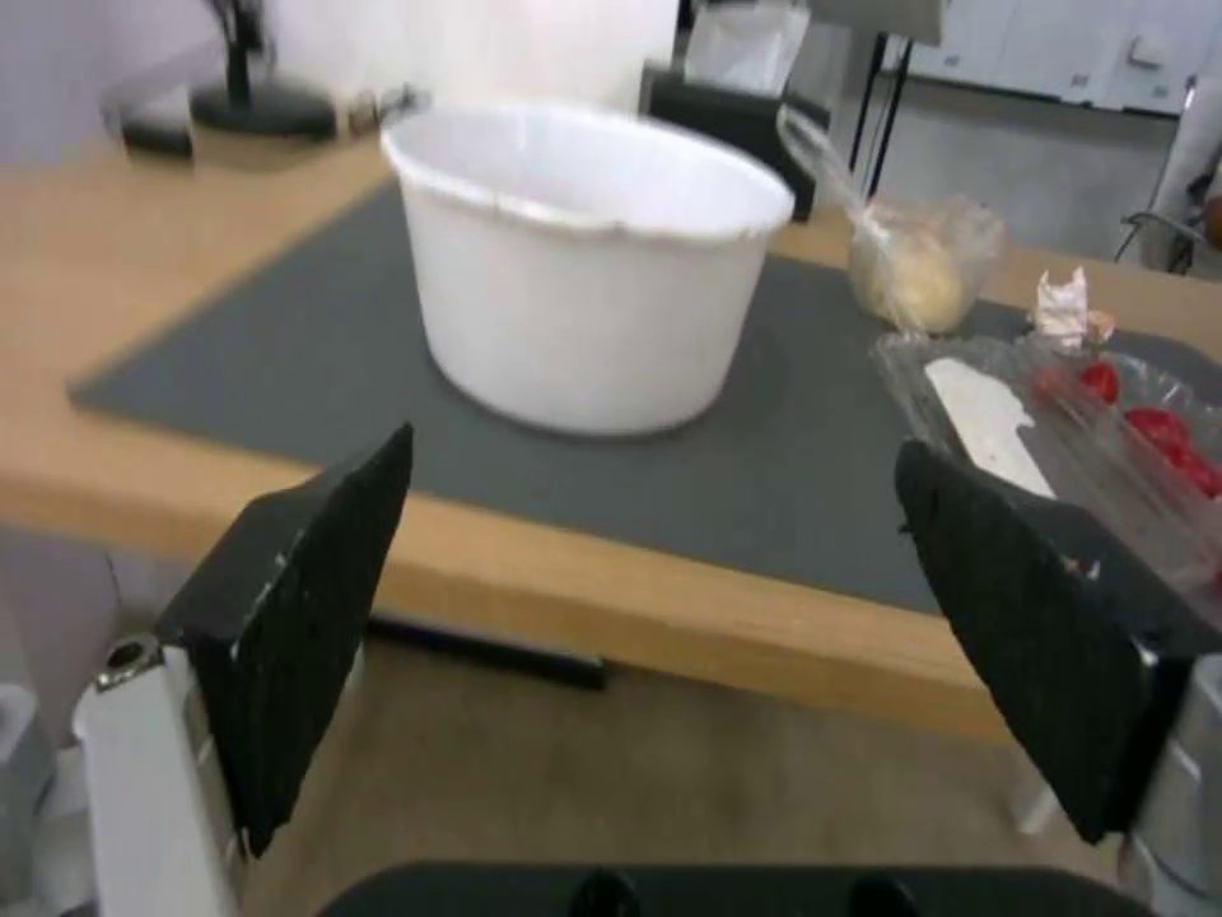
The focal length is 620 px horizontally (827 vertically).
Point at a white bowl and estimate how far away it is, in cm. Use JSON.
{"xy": [592, 243], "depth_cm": 26.8}
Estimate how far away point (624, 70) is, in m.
0.80
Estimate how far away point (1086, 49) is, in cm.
247.9
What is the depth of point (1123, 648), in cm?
7.4
